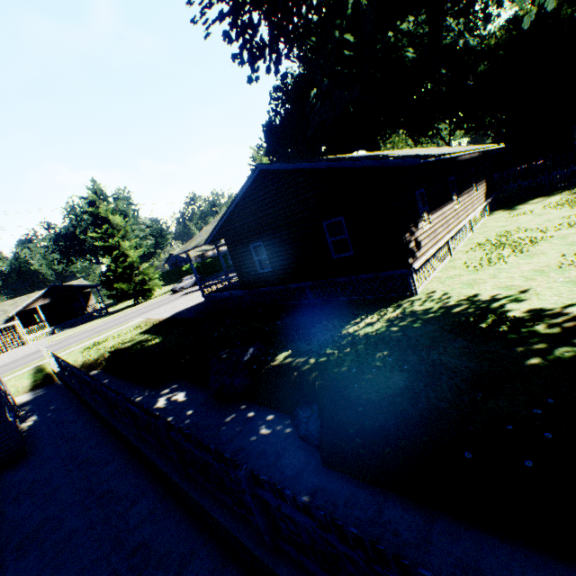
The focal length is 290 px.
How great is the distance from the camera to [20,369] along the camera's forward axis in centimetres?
2197

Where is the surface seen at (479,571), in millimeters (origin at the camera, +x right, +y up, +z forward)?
(2429, -3607, 3658)

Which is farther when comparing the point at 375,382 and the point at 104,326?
the point at 104,326

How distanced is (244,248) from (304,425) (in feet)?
36.1

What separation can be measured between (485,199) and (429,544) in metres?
22.9

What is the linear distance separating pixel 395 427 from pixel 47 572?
24.1 ft

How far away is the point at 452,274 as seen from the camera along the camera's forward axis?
11523 millimetres

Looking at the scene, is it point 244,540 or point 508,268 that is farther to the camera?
point 508,268

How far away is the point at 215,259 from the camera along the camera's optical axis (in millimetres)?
52281

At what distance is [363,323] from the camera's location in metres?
9.77

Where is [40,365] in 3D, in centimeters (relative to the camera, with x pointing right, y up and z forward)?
(-1808, -570, 2108)

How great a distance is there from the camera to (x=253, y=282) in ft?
54.3

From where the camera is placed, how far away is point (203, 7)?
27.0 feet

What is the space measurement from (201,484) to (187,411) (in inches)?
205

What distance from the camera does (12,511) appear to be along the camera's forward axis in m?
7.79

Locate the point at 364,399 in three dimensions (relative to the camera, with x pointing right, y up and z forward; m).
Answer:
(1.59, -2.30, 5.96)

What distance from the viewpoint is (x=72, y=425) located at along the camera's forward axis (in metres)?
11.9

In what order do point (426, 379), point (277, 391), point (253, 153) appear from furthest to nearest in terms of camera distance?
point (253, 153), point (277, 391), point (426, 379)

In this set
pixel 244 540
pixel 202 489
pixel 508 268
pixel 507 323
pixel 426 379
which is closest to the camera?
pixel 244 540

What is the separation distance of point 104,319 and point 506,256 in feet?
138

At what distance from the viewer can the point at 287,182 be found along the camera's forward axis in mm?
12453

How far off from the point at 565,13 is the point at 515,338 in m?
43.2

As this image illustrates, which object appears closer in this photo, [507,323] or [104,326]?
[507,323]
